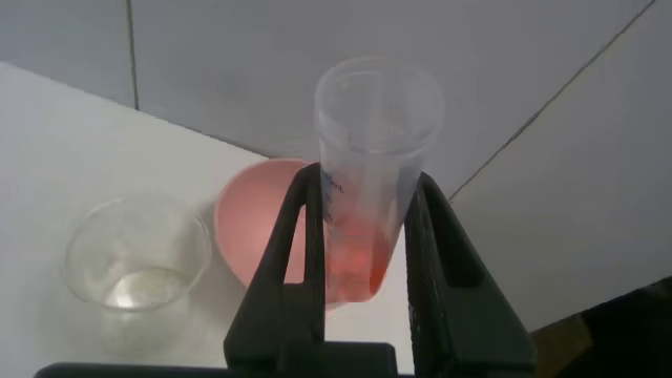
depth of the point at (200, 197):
0.36 metres.
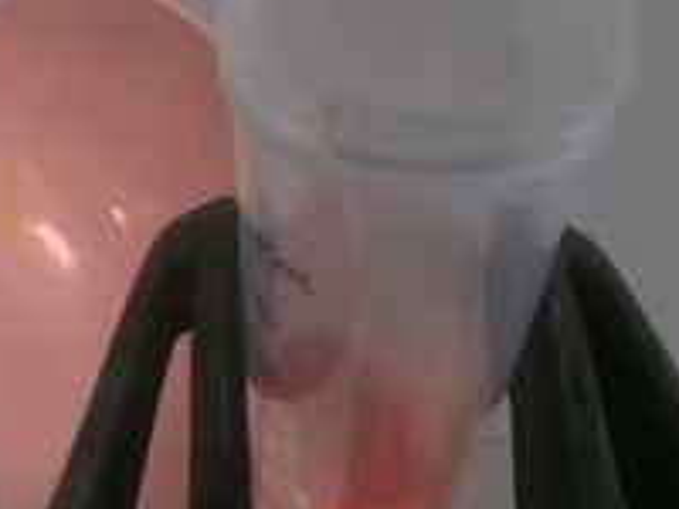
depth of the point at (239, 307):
0.11 metres.
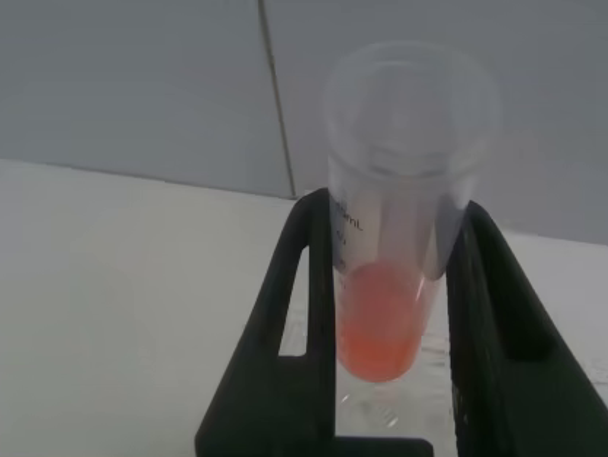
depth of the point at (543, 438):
0.06 metres.
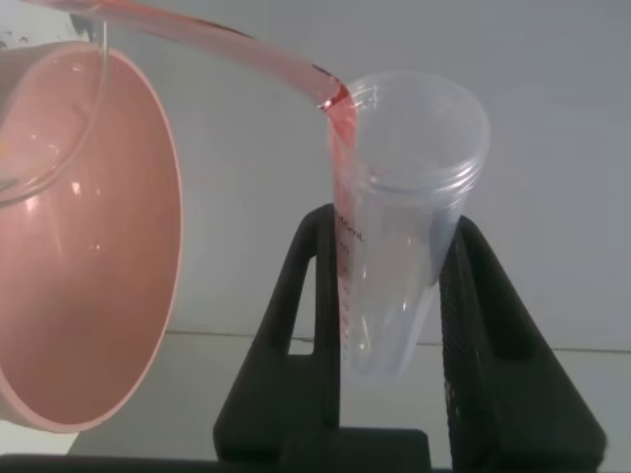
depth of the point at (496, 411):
0.07 metres.
